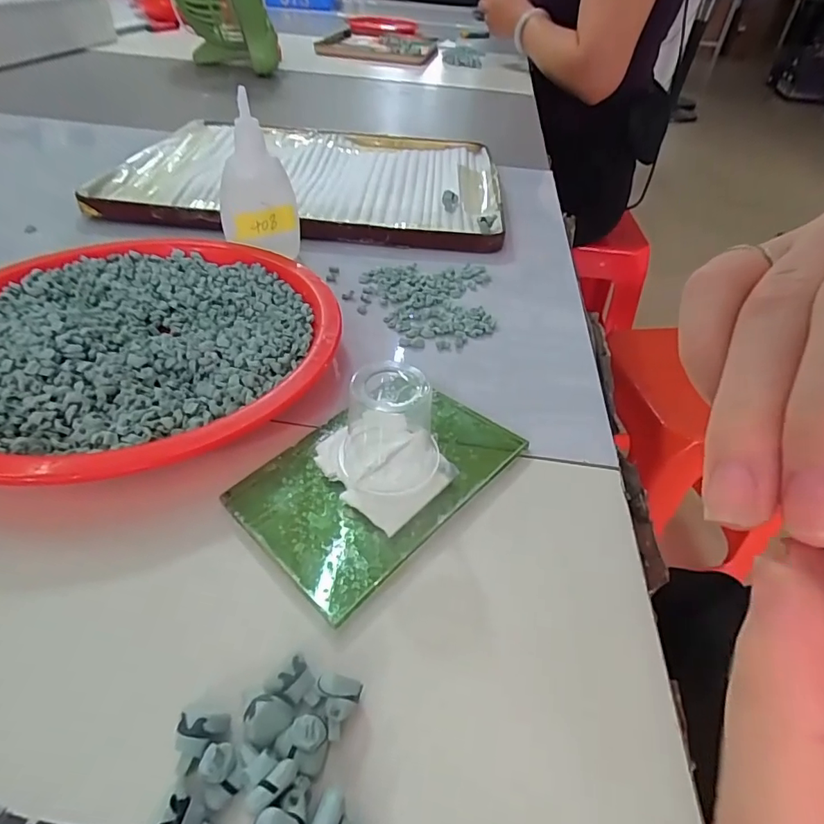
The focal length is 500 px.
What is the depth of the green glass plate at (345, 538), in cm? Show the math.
Edge pixels: (299, 589), (482, 415)
Actual span ≈ 9.6 cm
Span in pixels = sqrt((482 - 299)^2 + (589 - 415)^2) = 253 px
Depth = focal length * actual span / span in pixels = 500 * 9.6 / 253 = 19.0 cm
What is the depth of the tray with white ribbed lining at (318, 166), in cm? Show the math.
Edge pixels: (77, 191), (505, 223)
Actual span ≈ 36.8 cm
Span in pixels = sqrt((505 - 77)^2 + (223 - 191)^2) = 429 px
Depth = focal length * actual span / span in pixels = 500 * 36.8 / 429 = 42.9 cm
